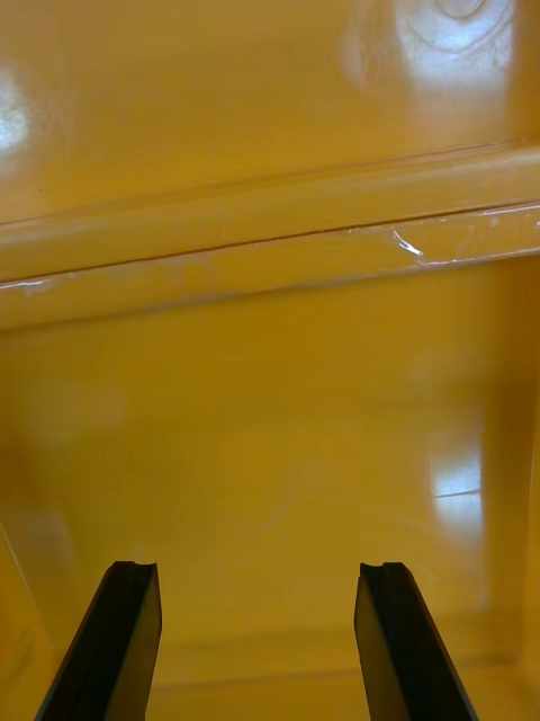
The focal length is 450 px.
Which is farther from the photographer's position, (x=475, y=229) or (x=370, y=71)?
(x=370, y=71)

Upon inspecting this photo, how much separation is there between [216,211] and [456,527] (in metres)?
0.23

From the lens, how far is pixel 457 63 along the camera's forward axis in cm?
17.6

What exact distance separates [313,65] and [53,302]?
0.448ft

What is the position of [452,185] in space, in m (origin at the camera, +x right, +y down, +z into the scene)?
(0.058, -0.052, 0.132)

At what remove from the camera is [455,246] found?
138mm

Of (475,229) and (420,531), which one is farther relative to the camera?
(420,531)

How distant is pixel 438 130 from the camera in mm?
184

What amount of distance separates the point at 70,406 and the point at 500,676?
0.31 metres

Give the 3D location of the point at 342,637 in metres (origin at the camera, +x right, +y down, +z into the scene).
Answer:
(0.053, 0.179, 0.284)

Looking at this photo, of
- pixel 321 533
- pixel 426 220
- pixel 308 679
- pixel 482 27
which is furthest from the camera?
pixel 308 679

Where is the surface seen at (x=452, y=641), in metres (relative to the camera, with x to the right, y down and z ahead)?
(0.126, 0.184, 0.287)

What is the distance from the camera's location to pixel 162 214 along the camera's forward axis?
0.444 ft

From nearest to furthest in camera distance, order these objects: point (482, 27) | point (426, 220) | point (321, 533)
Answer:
point (426, 220), point (482, 27), point (321, 533)

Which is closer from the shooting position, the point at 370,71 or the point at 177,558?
the point at 370,71

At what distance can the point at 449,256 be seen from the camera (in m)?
0.14

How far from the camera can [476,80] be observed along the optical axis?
0.585 feet

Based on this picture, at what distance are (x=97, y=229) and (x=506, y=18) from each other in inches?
6.94

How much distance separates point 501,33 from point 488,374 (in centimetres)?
14.6

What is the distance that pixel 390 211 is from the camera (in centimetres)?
13.5

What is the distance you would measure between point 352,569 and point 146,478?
0.13m

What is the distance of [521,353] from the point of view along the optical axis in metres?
0.22

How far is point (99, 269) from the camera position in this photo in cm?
14.1
